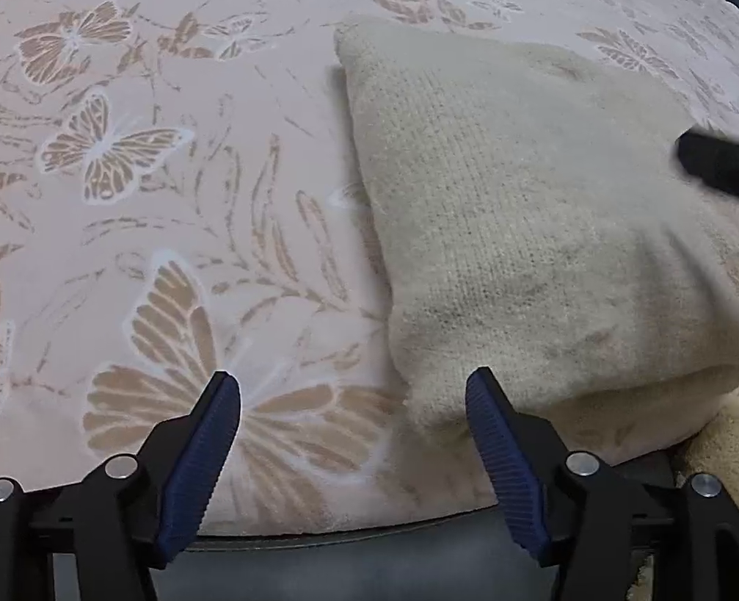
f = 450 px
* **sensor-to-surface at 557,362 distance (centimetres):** 16.6
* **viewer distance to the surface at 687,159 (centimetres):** 12.0
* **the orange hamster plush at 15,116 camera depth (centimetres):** no orange hamster plush in this image
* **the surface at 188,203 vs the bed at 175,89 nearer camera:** surface at 188,203
